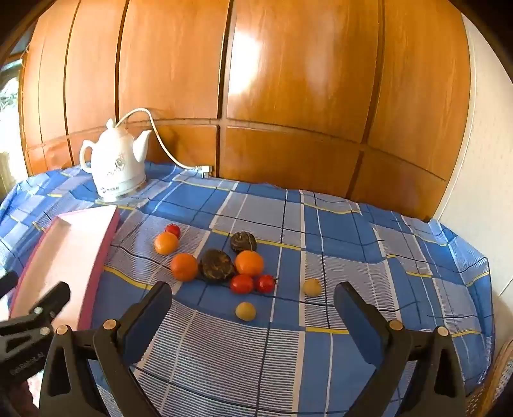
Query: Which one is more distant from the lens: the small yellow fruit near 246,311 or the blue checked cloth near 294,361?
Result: The small yellow fruit is the farther one.
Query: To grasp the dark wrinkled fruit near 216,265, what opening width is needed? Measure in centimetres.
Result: Something like 4.6 centimetres.
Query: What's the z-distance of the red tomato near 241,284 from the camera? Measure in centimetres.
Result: Roughly 25.3 centimetres from the viewpoint.
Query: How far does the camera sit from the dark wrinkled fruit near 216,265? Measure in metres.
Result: It's roughly 0.266 metres from the lens.
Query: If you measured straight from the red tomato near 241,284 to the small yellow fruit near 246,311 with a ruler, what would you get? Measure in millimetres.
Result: The distance is about 42 millimetres.
